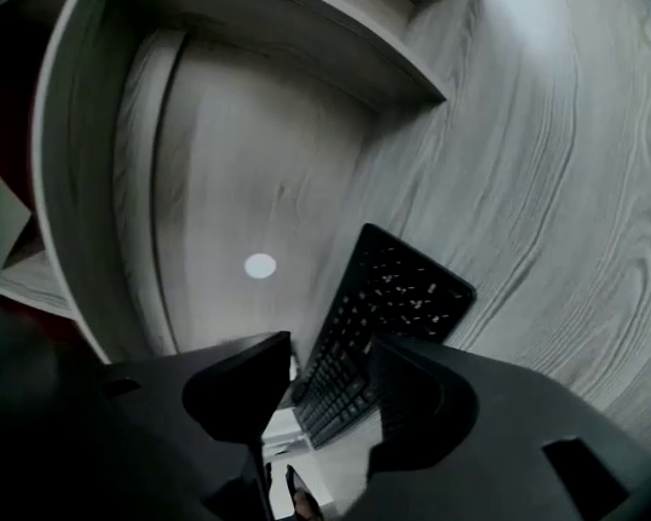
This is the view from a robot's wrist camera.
The depth offset of the spot at pixel [182, 184] relative to the spot at pixel [494, 130] is ten centimetres.
The range from the camera to the spot at pixel [254, 92] is seventeen centimetres.
The 3D distance between the spot at pixel [232, 95] and the spot at pixel [254, 92] comes to three centimetres.
Along the camera's viewing axis, the spot at pixel [453, 115] is twelve centimetres out.
From the viewpoint of this photo, the spot at pixel [207, 98] is fifteen centimetres away.
From where the picture was taken, the spot at pixel [430, 250] is about sixteen centimetres away.
Seen from the camera, the spot at pixel [232, 95] lies at a depth of sixteen centimetres.
